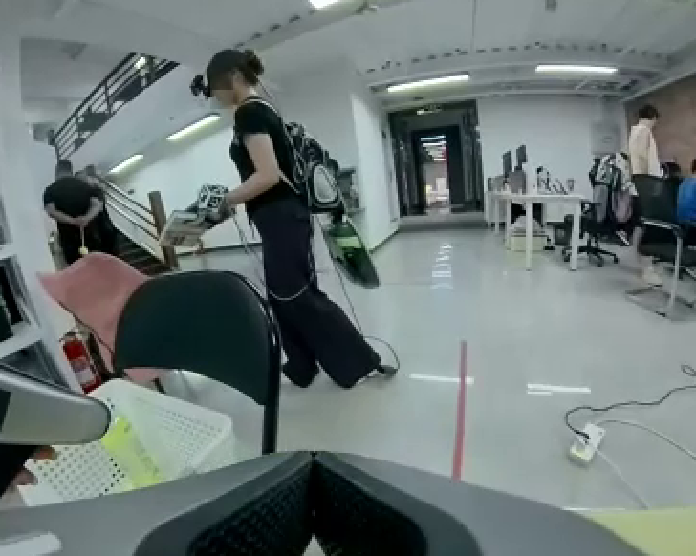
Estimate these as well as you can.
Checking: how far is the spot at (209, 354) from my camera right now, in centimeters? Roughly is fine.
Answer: About 42 cm
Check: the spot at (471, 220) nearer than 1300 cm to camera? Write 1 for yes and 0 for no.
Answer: 1
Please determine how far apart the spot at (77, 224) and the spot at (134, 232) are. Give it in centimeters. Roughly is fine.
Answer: About 242 cm
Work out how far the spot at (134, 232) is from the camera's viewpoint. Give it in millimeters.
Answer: About 4277 mm
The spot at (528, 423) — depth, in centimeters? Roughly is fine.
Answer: About 96 cm
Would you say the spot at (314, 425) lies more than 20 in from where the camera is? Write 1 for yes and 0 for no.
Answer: 1
